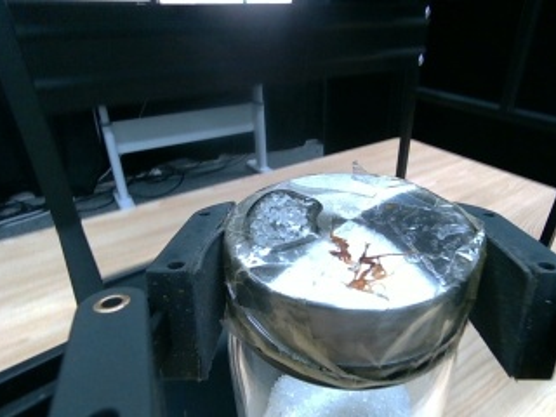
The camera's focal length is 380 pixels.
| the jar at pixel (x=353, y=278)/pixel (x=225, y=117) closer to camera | the jar at pixel (x=353, y=278) |
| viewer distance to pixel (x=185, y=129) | 1688 millimeters |
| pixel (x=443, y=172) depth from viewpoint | 434 millimeters |
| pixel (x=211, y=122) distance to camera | 1731 millimeters |
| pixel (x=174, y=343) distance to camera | 74 millimeters |
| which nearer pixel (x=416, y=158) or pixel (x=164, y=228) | pixel (x=164, y=228) |
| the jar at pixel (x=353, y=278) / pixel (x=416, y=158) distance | 442 millimeters |
